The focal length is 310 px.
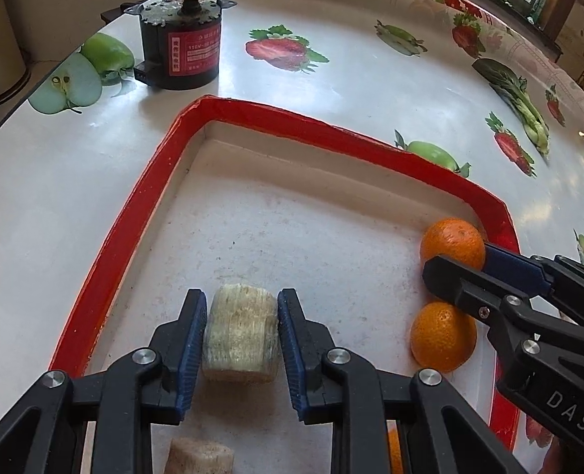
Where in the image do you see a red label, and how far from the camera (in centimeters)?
[181,41], 15.7 centimeters

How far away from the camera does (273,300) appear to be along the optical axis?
0.11 meters

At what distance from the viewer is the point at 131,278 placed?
124 mm

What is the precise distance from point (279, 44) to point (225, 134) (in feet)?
0.48

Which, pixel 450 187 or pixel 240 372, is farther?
pixel 450 187

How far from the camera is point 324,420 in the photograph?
71 mm

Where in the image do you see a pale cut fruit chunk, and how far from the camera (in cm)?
(239, 333), 10.0 cm

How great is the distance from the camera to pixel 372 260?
0.16 meters

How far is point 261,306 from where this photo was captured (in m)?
0.11

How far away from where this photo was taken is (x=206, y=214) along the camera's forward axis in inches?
5.79

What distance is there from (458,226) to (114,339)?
0.18m

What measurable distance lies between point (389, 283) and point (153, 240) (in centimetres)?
11.9

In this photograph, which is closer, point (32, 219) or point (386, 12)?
point (32, 219)

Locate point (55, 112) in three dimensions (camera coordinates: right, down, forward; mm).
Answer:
(-150, -80, 142)

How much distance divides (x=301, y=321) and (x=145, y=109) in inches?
6.52

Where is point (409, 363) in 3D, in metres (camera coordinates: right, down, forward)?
(0.060, 0.062, 0.136)

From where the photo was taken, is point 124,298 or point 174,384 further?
point 124,298

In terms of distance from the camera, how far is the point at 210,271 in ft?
0.44

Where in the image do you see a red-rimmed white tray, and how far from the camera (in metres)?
(136, 210), 0.114 metres

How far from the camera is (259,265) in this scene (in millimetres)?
141
